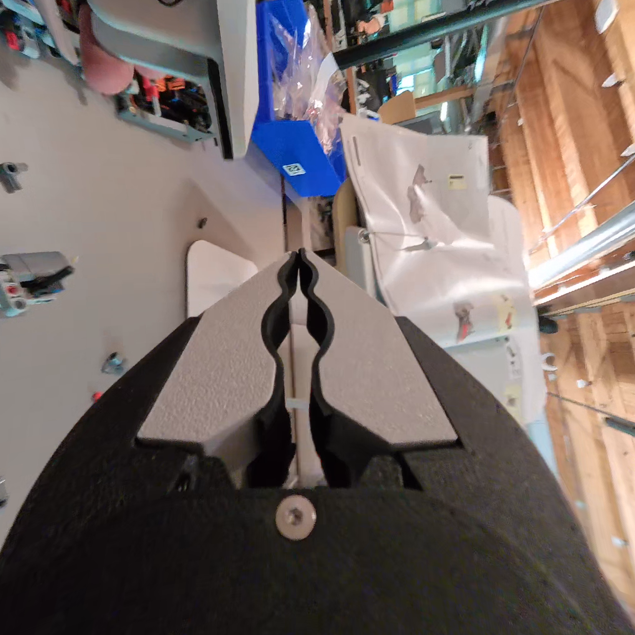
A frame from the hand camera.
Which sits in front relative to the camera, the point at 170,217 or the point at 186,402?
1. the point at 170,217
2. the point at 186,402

2. the point at 186,402

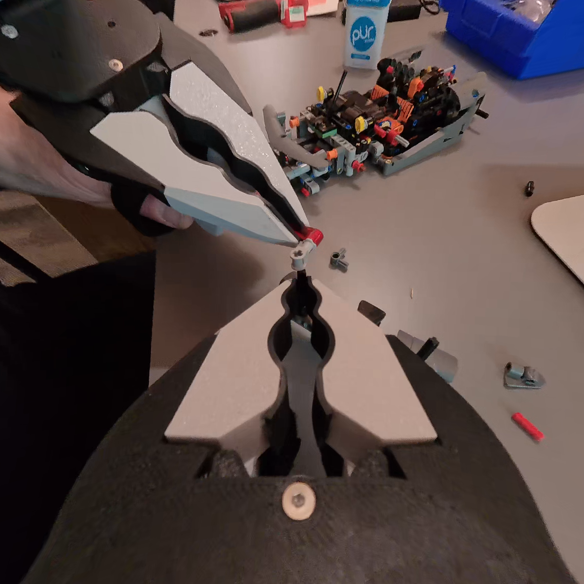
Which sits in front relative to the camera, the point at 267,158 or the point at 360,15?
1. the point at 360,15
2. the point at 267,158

2. the point at 267,158

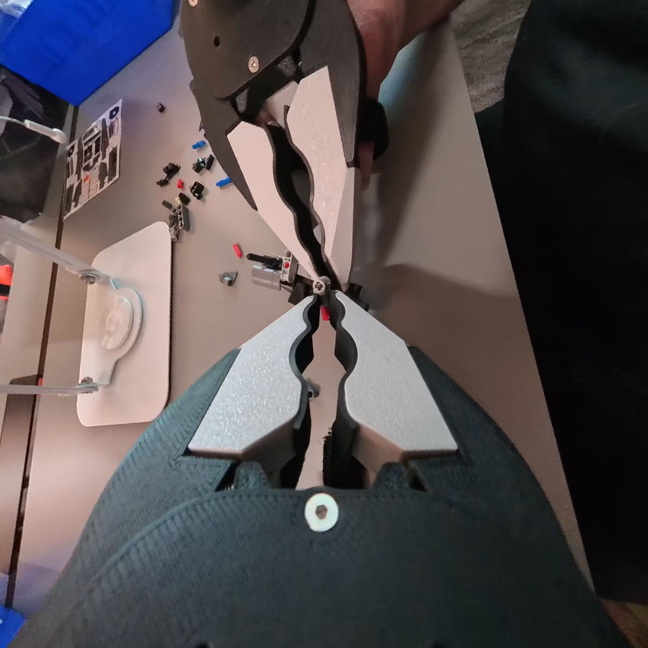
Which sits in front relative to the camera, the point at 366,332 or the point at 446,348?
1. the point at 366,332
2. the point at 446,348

1. the point at 366,332

